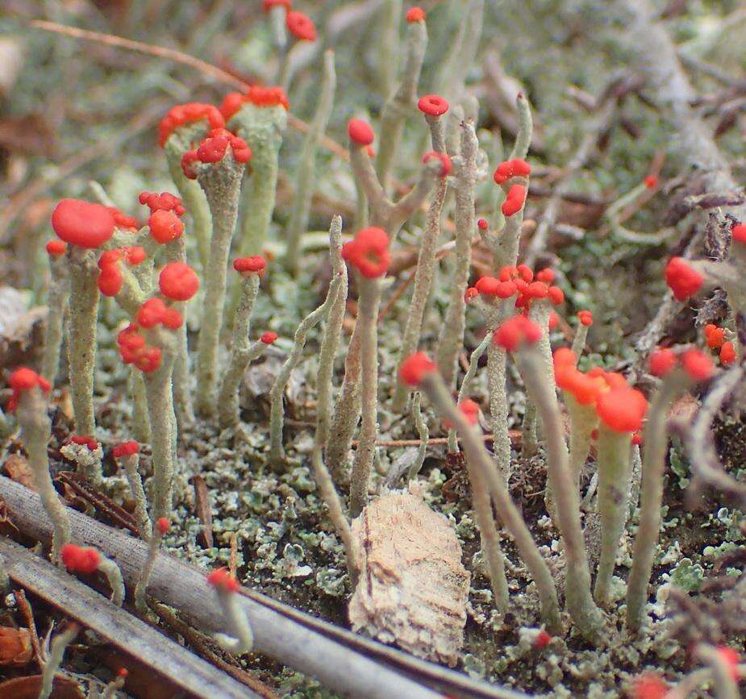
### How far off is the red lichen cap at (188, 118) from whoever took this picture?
8.7 centimetres.

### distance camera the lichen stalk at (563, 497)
6.7 centimetres.

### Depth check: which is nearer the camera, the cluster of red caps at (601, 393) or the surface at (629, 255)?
The cluster of red caps at (601, 393).

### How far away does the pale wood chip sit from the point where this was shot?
7.5 centimetres.

